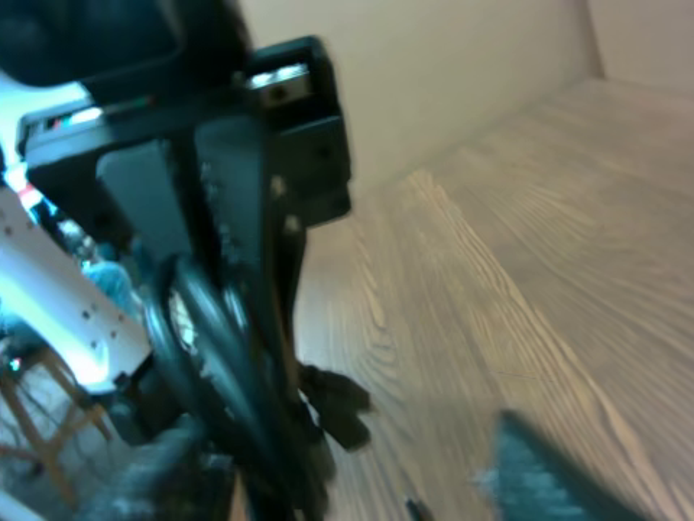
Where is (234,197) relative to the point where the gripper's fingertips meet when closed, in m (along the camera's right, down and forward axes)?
(-0.034, -0.051, 0.031)

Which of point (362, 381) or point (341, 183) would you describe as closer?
point (341, 183)

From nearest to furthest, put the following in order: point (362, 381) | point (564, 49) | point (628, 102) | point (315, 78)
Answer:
point (315, 78) < point (362, 381) < point (628, 102) < point (564, 49)

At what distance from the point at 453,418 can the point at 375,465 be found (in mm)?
83

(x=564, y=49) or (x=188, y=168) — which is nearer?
(x=188, y=168)

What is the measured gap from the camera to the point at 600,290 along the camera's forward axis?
45.7 cm

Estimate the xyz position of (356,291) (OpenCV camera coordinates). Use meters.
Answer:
(0.015, 0.046, 0.699)

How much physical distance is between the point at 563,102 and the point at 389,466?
79.2 centimetres

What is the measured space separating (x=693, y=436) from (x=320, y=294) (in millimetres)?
523

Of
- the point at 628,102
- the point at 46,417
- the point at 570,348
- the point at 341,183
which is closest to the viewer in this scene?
the point at 341,183

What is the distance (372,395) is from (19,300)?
0.334 metres

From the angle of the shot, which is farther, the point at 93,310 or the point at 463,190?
the point at 463,190

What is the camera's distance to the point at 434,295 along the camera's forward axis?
0.589 metres

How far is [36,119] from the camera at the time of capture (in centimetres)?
14.4

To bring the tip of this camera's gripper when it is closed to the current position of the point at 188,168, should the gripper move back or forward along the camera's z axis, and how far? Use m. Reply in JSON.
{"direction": "forward", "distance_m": 0.041}

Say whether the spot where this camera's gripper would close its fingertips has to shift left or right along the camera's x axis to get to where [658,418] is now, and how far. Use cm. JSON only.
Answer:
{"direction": "right", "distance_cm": 22.3}

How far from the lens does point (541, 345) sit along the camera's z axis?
438mm

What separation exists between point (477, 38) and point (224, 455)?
0.978 meters

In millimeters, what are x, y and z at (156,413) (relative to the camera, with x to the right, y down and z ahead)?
(-180, 145, 453)

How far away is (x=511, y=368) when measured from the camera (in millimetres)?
436

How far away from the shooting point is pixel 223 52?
14.1 centimetres

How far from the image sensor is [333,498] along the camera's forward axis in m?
0.421

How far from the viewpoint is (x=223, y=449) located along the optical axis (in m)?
0.085

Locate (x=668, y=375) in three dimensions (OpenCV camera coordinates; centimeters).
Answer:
(25.1, 9.0, 35.1)

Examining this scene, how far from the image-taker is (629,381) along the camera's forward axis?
36.5 cm

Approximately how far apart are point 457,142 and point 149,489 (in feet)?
3.281

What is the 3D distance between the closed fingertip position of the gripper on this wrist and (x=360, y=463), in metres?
0.375
